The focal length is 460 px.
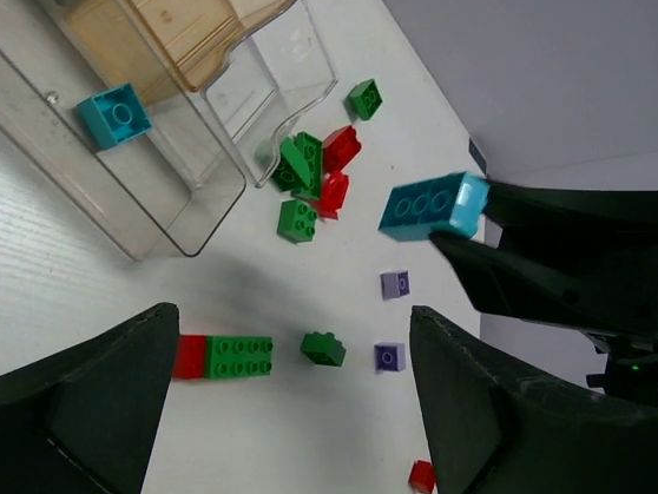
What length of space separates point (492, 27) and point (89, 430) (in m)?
0.737

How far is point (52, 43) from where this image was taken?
0.923 ft

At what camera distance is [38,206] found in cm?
26.7

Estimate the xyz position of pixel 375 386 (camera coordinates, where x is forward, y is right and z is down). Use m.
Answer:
(0.564, 0.057, 0.170)

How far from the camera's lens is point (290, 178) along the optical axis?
0.435 m

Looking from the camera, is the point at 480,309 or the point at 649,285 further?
the point at 480,309

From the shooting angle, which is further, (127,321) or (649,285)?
(649,285)

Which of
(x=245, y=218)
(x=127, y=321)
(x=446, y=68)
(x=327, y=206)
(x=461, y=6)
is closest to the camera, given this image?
(x=127, y=321)

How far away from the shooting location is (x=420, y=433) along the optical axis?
652mm

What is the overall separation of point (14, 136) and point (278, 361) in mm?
274

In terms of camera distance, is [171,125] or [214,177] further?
[214,177]

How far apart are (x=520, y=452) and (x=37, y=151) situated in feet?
0.977

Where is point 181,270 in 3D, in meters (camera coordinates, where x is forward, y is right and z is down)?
(0.347, -0.113, 0.018)

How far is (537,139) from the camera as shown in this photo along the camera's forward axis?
91.0 centimetres

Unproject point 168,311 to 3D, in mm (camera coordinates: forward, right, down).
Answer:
(138, -49, 20)

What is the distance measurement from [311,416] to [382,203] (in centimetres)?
28.7

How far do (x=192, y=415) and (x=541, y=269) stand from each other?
26.3 centimetres

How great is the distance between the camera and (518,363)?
0.097 m

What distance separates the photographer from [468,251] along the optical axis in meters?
0.258

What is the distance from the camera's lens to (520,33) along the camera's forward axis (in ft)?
2.224

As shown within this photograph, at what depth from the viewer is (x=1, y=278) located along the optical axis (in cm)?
24.8

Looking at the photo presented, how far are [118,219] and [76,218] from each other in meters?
0.028

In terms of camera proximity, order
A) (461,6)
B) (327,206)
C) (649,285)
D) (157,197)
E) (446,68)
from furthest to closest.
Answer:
1. (446,68)
2. (461,6)
3. (327,206)
4. (157,197)
5. (649,285)
